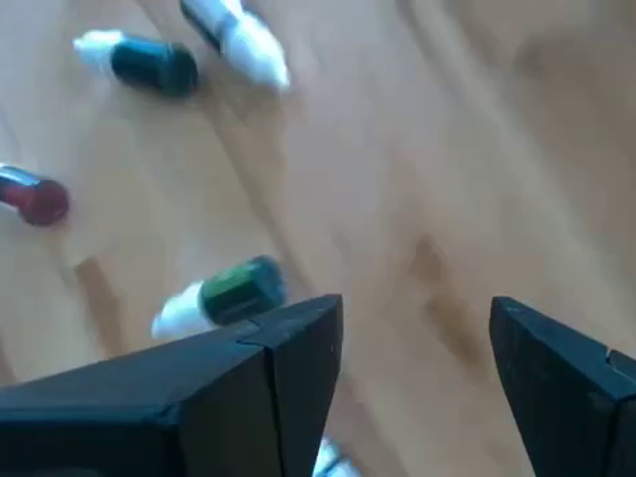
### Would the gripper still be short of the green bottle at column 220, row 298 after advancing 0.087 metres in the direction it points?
nope

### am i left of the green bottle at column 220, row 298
nope

